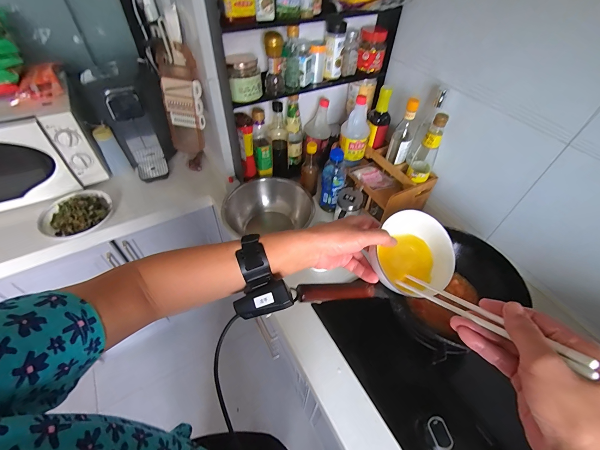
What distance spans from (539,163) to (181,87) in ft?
3.139

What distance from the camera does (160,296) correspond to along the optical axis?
1.054ft

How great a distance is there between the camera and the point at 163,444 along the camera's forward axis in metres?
0.282

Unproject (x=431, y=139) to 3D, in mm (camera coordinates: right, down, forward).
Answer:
(340, -221, 730)

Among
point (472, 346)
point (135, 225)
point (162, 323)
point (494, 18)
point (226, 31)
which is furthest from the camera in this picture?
point (162, 323)

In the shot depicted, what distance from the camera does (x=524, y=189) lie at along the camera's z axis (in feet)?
2.495

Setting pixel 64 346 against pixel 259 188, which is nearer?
pixel 64 346

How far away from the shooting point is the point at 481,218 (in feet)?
2.775

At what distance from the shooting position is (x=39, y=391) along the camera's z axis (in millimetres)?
217

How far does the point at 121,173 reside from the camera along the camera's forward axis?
97.5cm

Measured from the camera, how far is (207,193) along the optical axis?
967 mm

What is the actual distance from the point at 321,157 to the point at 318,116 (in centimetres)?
13.1

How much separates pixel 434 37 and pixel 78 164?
110.7cm

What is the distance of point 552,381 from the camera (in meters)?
0.206

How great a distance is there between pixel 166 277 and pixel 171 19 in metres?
0.688

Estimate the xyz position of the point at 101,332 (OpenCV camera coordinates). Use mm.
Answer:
(-178, 96, 252)

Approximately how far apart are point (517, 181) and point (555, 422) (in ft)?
2.483

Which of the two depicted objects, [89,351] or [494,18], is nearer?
[89,351]

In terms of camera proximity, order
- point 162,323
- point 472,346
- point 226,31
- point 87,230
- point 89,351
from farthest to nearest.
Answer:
point 162,323 → point 87,230 → point 226,31 → point 472,346 → point 89,351

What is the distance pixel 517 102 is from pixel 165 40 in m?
0.924

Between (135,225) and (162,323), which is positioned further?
(162,323)

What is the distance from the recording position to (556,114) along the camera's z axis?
695 mm

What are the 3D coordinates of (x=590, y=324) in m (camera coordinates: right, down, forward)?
(0.676, 0.231, 0.658)
